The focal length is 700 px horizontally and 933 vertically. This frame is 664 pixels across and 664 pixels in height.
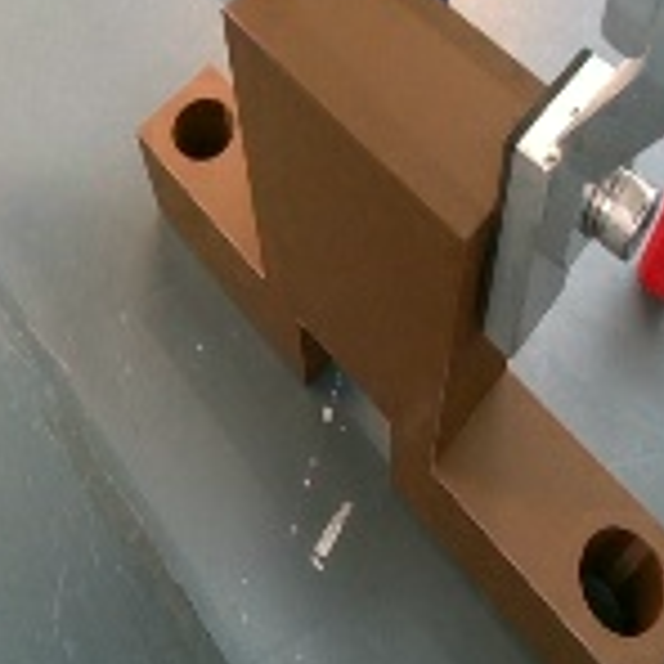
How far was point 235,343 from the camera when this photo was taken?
22.1 centimetres

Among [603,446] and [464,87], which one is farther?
[603,446]

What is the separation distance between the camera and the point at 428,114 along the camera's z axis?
0.123 m

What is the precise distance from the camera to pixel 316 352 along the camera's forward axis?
0.206 meters

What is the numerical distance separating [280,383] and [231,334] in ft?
0.068

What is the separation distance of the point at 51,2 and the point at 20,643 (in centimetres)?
20.3

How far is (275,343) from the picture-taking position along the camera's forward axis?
21.5cm

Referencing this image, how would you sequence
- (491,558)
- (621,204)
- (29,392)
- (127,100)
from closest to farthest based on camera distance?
(621,204) → (491,558) → (29,392) → (127,100)

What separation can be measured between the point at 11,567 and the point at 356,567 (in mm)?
87

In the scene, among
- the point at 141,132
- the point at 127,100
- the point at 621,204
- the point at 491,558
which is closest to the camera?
the point at 621,204

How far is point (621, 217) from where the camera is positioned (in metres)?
0.110

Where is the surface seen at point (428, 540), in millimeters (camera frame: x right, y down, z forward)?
(27, 44, 196)

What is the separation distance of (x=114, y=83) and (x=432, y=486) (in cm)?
16.9

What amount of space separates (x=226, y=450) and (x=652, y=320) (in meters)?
0.137

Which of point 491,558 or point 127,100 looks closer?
point 491,558

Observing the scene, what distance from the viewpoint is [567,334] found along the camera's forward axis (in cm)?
21.9

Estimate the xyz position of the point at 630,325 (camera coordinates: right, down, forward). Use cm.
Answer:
(9.5, -0.2, 22.0)

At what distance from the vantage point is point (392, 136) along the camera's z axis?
121 mm

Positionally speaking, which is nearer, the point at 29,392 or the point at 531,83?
the point at 531,83

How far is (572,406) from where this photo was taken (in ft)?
0.689

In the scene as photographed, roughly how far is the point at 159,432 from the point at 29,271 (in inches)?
2.57

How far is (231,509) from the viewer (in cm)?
20.1

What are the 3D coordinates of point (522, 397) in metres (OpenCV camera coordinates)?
(0.050, 0.013, 0.181)
